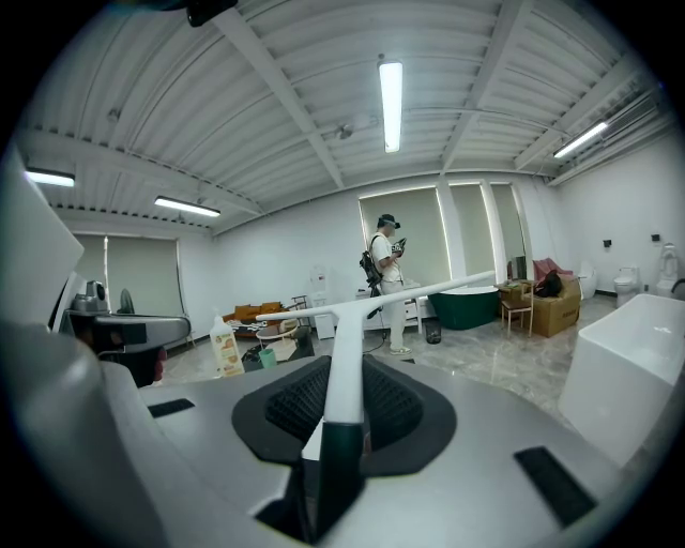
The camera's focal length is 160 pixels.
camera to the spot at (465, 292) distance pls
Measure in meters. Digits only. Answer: 2.336
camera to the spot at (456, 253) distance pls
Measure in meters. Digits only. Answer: 2.877
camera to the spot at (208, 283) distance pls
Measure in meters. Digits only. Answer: 3.728
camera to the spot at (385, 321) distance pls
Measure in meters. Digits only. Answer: 2.623
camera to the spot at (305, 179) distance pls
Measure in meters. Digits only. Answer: 2.821
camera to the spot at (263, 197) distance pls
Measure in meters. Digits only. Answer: 3.116
